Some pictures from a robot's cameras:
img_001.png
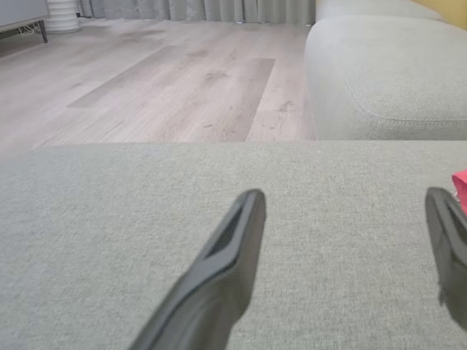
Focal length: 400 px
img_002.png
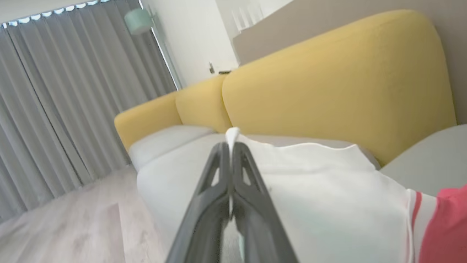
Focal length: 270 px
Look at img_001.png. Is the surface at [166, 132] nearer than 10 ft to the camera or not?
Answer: Yes.
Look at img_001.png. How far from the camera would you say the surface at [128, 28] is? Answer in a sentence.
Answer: It's roughly 10.7 ft from the lens.
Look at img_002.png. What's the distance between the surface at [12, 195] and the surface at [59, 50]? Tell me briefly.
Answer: roughly 5.7 ft
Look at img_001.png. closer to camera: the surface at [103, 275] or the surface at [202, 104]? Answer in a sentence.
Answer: The surface at [103, 275] is nearer the lens.
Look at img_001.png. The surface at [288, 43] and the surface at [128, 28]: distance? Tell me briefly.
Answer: Estimated: 4.1 ft.
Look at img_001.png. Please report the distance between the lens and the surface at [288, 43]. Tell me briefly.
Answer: Maybe 9.0 ft.
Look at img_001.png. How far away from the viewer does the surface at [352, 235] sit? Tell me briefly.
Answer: Approximately 0.9 ft.
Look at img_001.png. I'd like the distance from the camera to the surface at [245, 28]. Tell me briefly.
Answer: 10.5 ft or so.
